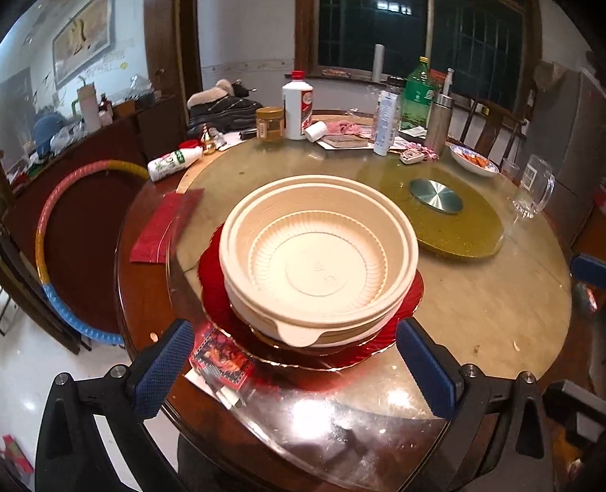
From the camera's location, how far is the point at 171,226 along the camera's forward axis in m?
0.34

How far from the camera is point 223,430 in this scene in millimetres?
163

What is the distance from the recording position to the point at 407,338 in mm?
95

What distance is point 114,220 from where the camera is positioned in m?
0.90

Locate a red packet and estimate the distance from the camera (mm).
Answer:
(162, 228), 335 mm

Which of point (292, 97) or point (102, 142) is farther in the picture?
point (102, 142)

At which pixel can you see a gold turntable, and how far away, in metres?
(443, 224), 0.359 metres

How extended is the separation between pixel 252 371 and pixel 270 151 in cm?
52.5

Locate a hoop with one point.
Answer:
(39, 244)

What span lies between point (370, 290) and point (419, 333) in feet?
0.30

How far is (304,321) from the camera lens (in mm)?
126

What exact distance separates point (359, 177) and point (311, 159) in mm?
146

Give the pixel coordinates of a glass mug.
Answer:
(534, 193)

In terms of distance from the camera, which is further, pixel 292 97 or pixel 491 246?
pixel 292 97

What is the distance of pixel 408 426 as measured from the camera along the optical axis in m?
0.17

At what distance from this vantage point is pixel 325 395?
197 mm

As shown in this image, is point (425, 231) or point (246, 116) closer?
point (425, 231)

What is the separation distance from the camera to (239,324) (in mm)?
163

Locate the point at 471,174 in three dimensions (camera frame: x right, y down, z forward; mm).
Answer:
(522, -223, 584)

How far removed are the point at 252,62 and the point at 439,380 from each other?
6.612 ft

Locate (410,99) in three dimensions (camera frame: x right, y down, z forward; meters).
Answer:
(0.397, -0.537, 0.695)
